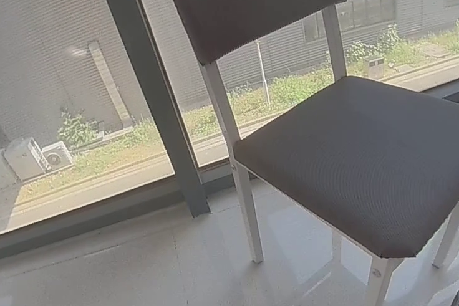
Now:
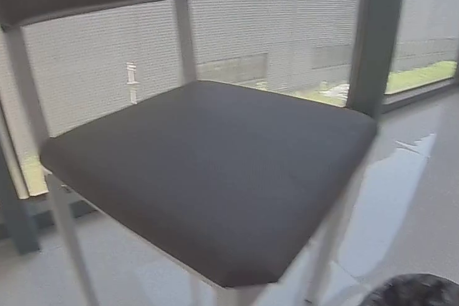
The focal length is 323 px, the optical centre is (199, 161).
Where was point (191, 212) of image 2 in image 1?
[359, 205]
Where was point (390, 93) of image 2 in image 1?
out of view
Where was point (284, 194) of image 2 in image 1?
[421, 193]
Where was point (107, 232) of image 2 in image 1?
[264, 197]
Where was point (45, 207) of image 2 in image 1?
[212, 176]
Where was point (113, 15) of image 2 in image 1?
hidden
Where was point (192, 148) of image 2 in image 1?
[354, 151]
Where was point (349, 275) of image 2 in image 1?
out of view
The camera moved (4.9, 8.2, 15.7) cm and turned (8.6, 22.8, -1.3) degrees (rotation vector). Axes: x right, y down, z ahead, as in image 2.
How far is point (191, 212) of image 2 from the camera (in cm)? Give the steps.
Same point in image 1: (359, 205)
Lens distortion: too large to triangulate
Estimated depth: about 28.9 cm
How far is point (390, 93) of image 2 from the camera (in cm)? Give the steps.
Same point in image 1: out of view, so can't triangulate
Estimated depth: about 165.8 cm
